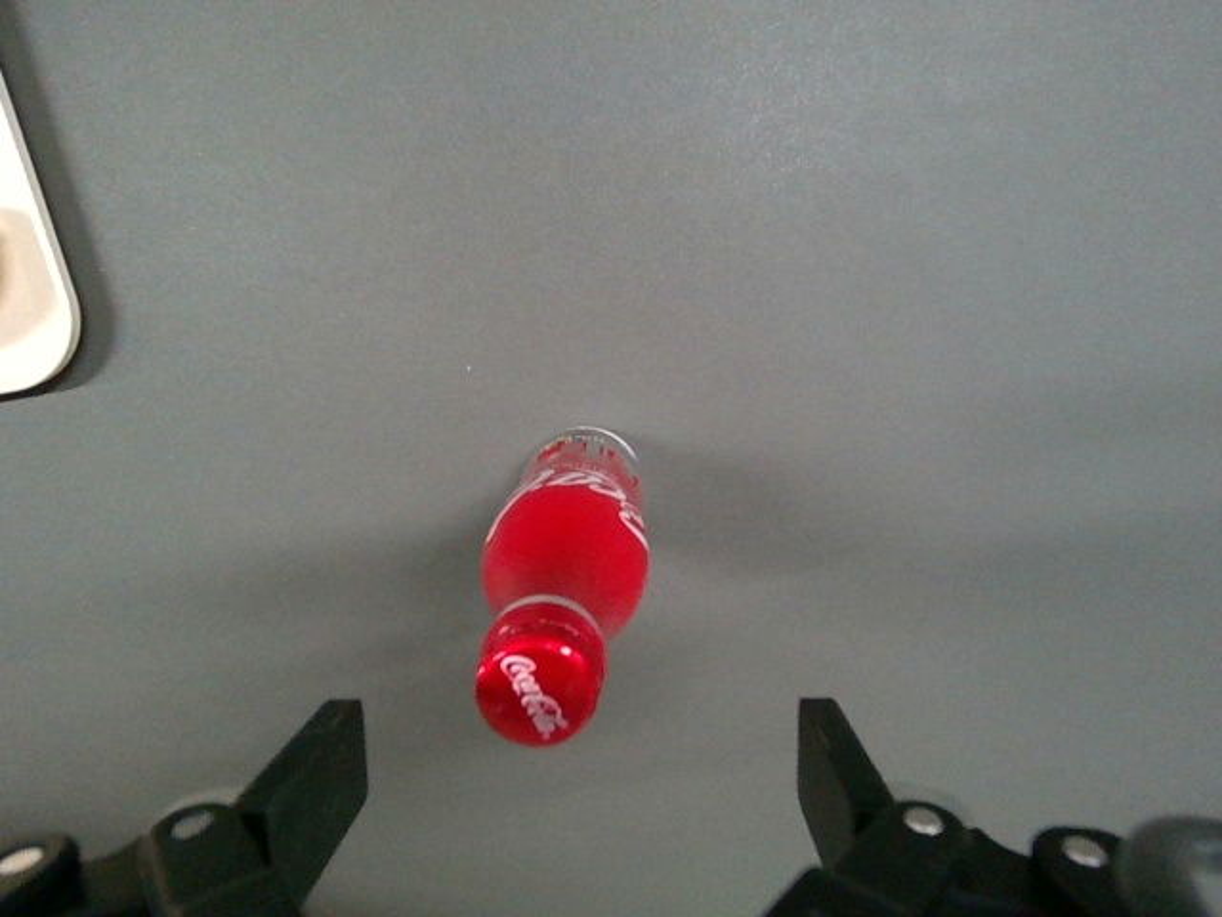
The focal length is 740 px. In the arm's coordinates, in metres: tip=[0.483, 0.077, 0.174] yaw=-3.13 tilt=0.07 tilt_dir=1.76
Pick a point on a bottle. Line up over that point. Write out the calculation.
Bottle: pixel (566, 560)
Going straight down, the gripper lands at: (573, 712)
Error right in the image ≈ -0.003 m
Error up in the image ≈ 0.020 m
Image right, in the arm's axes = (cos(yaw), sin(yaw)) = (cos(-3.13), sin(-3.13)) = (-1.000, -0.012)
Image up, in the arm's axes = (-sin(yaw), cos(yaw)) = (0.012, -1.000)
Move = error right · image right + error up · image up = -0.003 · (-1.000, -0.012) + 0.020 · (0.012, -1.000) = (0.003, -0.020) m
Target = tip + move = (0.483, 0.077) + (0.003, -0.020) = (0.486, 0.057) m
Distance to move = √(0.003² + (-0.020)²) = 0.02022 m
Lined up before moving (within 0.02 m)? 0.02022 ≥ 0.02, so no
